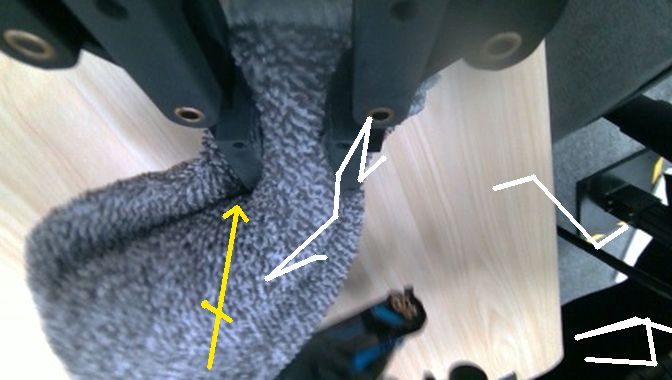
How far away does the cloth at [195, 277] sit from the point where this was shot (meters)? 0.083 meters
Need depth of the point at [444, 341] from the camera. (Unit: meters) 0.328 meters
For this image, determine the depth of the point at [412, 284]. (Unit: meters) 0.277 meters
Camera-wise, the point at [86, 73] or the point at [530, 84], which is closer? The point at [86, 73]
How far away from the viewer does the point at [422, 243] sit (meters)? 0.257 meters
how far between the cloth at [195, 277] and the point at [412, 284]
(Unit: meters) 0.223 meters
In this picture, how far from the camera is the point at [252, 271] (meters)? 0.086 meters
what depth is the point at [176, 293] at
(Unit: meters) 0.082 meters
